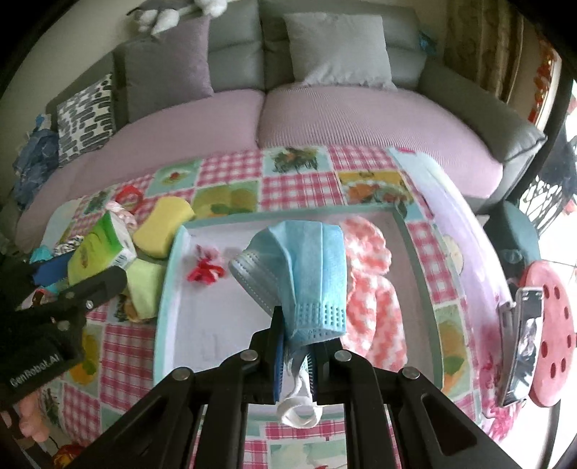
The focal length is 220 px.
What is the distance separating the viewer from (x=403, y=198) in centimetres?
30.9

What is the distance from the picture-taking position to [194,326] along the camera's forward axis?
0.23 metres

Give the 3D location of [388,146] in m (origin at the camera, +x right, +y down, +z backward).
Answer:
(0.218, -0.245, -0.427)

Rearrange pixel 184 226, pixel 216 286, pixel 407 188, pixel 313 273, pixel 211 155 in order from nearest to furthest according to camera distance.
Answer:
1. pixel 313 273
2. pixel 216 286
3. pixel 184 226
4. pixel 407 188
5. pixel 211 155

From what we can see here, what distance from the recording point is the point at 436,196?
0.31m

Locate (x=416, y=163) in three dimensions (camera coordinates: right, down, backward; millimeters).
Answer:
(247, -180, -366)

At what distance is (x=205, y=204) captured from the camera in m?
0.34

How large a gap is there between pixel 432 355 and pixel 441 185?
305 mm

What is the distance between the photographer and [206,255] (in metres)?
0.25

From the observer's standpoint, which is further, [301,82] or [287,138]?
[301,82]

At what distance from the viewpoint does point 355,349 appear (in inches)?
7.08

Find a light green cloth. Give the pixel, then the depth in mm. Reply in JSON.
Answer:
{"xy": [144, 285], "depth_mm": 226}

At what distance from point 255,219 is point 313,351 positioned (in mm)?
220

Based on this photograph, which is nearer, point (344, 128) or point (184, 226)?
point (184, 226)

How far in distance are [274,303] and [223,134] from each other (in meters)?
0.51

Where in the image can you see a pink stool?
(551, 324)

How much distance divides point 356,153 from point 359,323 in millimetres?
322

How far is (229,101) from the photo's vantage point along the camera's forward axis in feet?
2.02

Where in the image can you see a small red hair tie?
(206, 271)

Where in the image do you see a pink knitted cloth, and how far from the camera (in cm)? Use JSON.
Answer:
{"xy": [371, 288], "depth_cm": 20.2}

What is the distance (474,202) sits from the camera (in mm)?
570

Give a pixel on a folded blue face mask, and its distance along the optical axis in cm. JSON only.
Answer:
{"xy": [302, 274], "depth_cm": 10.4}

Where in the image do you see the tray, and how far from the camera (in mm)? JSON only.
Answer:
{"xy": [169, 274], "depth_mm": 240}
